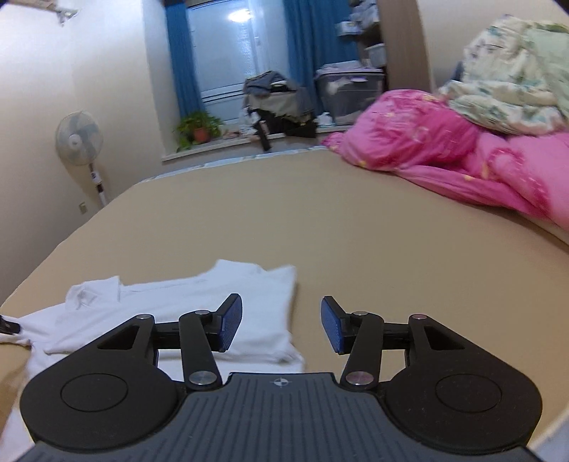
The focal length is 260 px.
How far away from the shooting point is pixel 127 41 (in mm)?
1453

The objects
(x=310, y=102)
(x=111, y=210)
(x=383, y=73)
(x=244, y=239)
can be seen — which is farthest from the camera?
(x=310, y=102)

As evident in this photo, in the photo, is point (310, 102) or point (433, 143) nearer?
point (433, 143)

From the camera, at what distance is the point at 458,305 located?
0.344m

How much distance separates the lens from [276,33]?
2.143 m

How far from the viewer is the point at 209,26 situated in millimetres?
2045

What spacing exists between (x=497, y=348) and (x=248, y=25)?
3063mm

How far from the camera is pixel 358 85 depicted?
1.812 metres

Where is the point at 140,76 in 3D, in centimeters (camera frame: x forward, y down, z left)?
(163.8, -132.2, 117.4)

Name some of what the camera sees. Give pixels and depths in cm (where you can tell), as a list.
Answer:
- standing fan [80,139]: 148.6 cm
- pale floral blanket [515,78]
- pink quilt [462,170]

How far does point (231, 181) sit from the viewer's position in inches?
43.31

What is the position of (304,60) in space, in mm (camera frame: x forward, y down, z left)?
(2167, -1730, -196)

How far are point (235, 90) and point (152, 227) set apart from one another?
216.9 centimetres

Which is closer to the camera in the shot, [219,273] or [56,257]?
[219,273]

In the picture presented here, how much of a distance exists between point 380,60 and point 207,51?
1716 mm

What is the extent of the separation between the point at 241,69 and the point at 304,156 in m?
1.701

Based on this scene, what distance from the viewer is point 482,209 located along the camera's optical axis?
615mm

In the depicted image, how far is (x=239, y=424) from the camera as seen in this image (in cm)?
4.4
